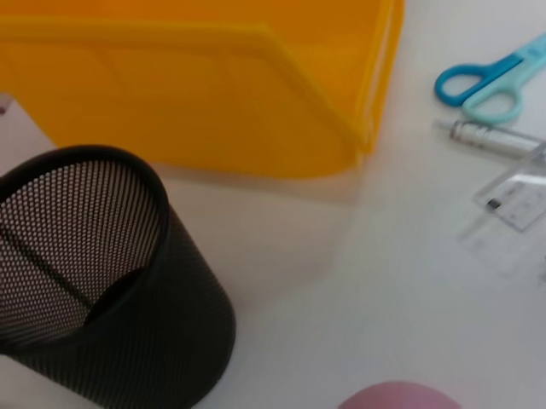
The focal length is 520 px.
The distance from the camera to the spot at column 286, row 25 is 35.4 cm.
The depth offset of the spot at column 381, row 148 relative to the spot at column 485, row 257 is 5.0 cm.
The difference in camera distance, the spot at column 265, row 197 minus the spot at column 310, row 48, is -5.7 cm.
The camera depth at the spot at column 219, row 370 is 24.2 cm.
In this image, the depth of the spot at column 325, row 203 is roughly 29.2 cm.
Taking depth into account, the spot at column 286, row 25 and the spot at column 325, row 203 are 13.7 cm apart.
